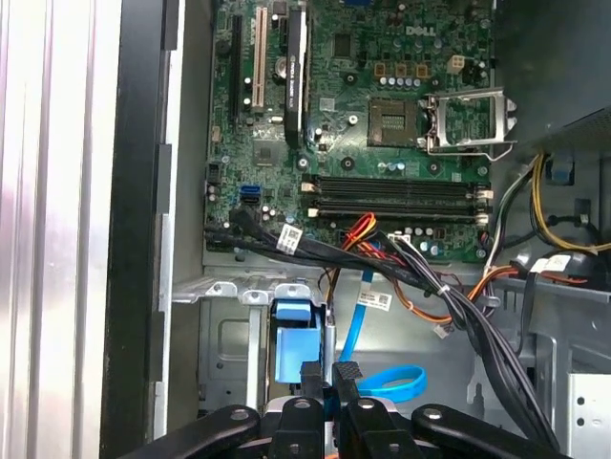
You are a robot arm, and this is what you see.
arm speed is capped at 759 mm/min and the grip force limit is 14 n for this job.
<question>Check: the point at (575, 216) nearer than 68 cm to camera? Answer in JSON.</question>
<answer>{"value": true}</answer>
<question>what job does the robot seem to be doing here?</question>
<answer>working on the inside of a desktop computer</answer>
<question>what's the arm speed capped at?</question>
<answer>759 mm/min</answer>
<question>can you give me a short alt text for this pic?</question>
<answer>a black gripper reaches into an open computer case with a green circuit board and bundled cables.</answer>
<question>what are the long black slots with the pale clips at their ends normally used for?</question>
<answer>holding memory sticks</answer>
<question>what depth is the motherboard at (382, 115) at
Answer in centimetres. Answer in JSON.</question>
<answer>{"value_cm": 32.8}</answer>
